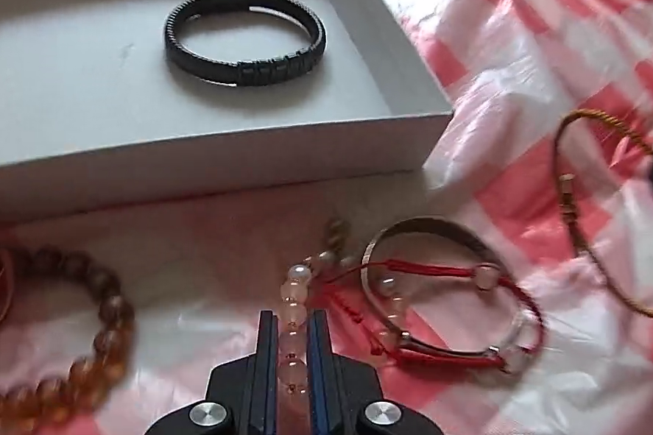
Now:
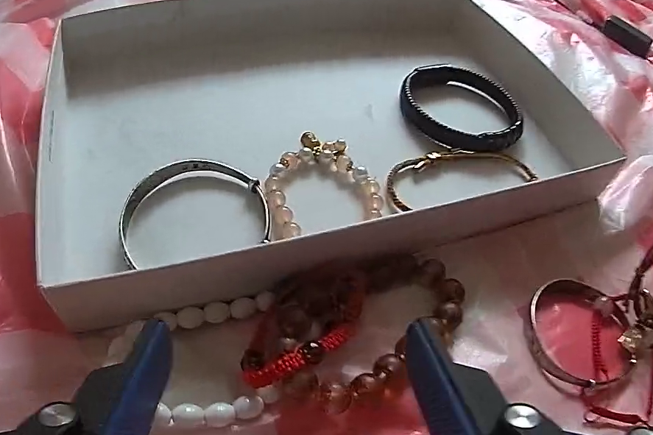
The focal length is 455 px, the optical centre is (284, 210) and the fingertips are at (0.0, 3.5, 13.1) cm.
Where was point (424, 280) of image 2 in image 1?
[70, 275]
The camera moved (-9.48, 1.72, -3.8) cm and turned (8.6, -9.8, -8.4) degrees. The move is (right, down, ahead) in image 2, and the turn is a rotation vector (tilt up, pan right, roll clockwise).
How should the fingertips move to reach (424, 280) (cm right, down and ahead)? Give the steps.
In image 1: (70, 275)
Lens distortion: significant, but it mostly cancels in the depth
Without the rotation = (70, 275) rotated by (-8.6, 9.8, 8.4) degrees = (143, 314)
Disparity in x = 143 - 424 = -281 px
Pixels from centre = 143 - 284 = -141 px
Depth = (focal length * move right - pixels from centre * move ahead) / disparity = (455 * (-9.48) - (-141) * (-3.8)) / (-281) = (-4313.4 - 535.8) / (-281) = -4849.2 / (-281) = 17.3 cm
Right of the camera ≈ 5.6 cm
Down from the camera ≈ 2.8 cm
Offset = (right, down, depth) - fingertips = (5.6, 2.8, 17.3) - (0.0, 3.5, 13.1) = (5.6, -0.7, 4.2) cm
Would the fingertips close on that exact spot? no
